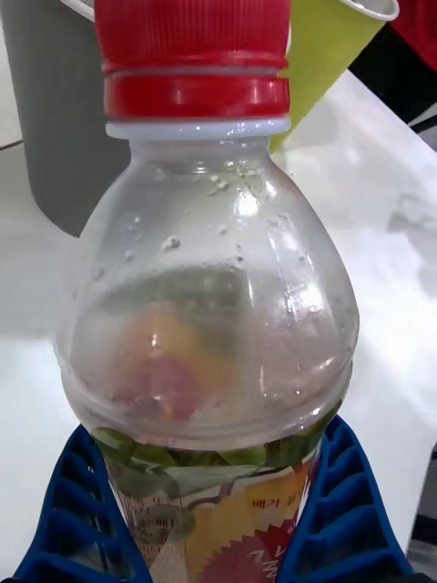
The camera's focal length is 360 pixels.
Measure how far the spot at pixel column 37, row 339 and the gray bin at pixel column 46, row 119 are from each other. In cm, please. Tell me briefly.
18.2 cm or so.

How far from the camera would you say the spot at pixel column 37, row 339 is (cm)? Tell me briefly.
That's 31.8 cm.

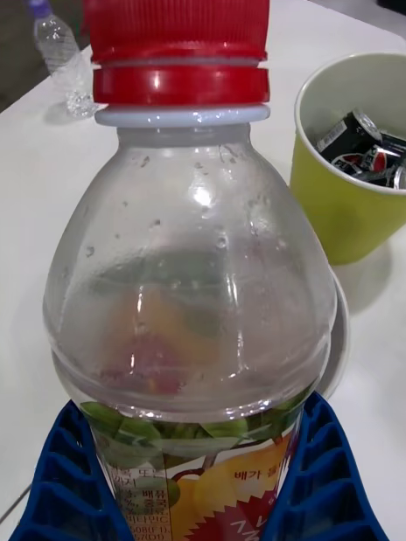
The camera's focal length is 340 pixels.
Measure how far the spot at pixel column 331, row 236 and the spot at pixel column 355, row 398 are from each other. In cm, please. Tell me briefly.
22.6 cm or so.

How far from the camera would you say the spot at pixel column 367, row 479 is (cm)? Tell me briefly.
That's 43.2 cm.

